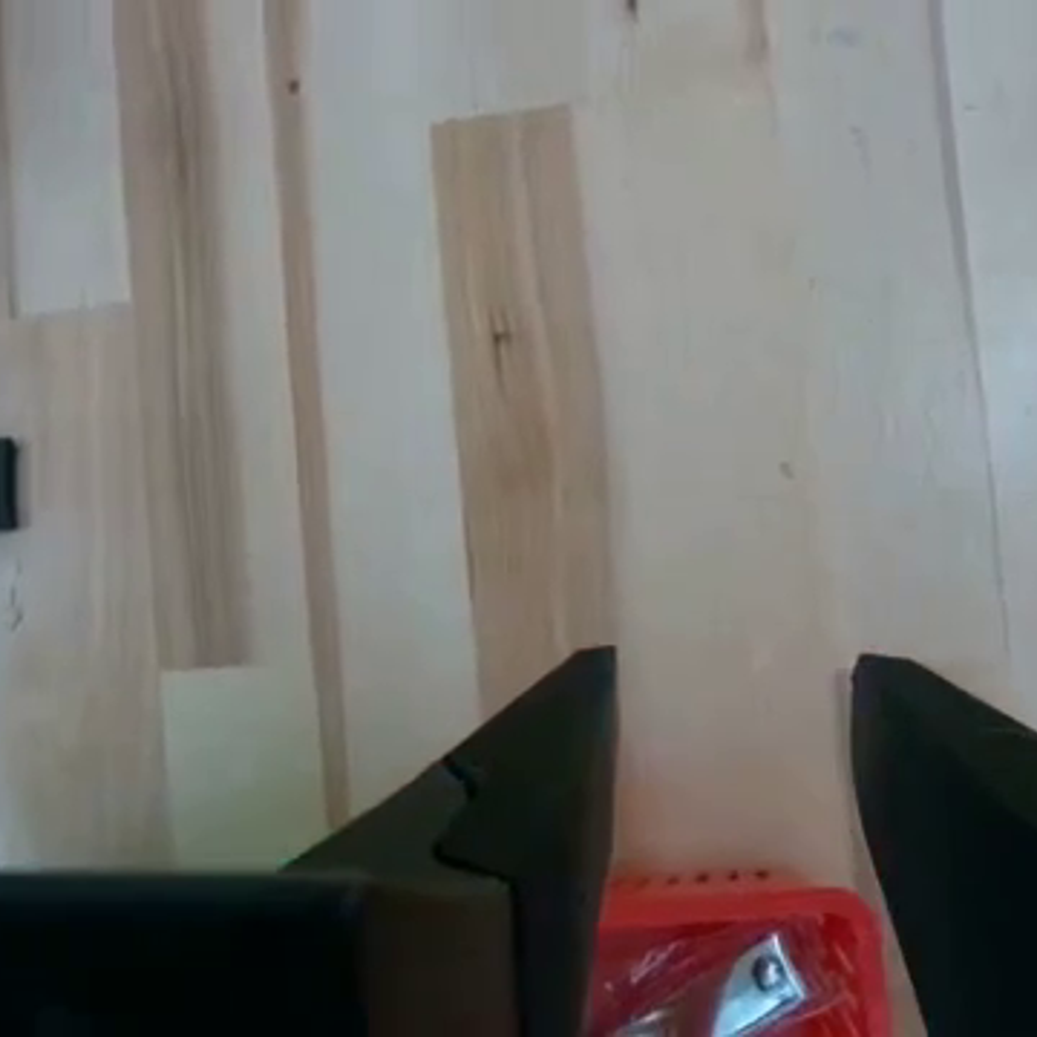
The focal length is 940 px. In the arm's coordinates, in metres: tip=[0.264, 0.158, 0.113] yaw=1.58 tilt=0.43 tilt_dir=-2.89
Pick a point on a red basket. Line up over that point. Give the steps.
Red basket: at (666, 908)
Where the gripper would land: (746, 623)
Error right in the picture ≈ -0.015 m
Error up in the picture ≈ -0.053 m
Picture right, in the arm's axes = (cos(yaw), sin(yaw)) = (cos(1.58), sin(1.58)) = (-0.009, 1.000)
Picture up, in the arm's axes = (-sin(yaw), cos(yaw)) = (-1.000, -0.009)
Move = error right × picture right + error up × picture up = -0.015 × (-0.009, 1.000) + (-0.053) × (-1.000, -0.009) = (0.053, -0.015) m
New position = tip + move = (0.264, 0.158) + (0.053, -0.015) = (0.317, 0.143) m
Length of the move = √(0.053² + (-0.015)²) = 0.055 m
Lined up before the move (within 0.02 m)? 0.055 ≥ 0.02, so no
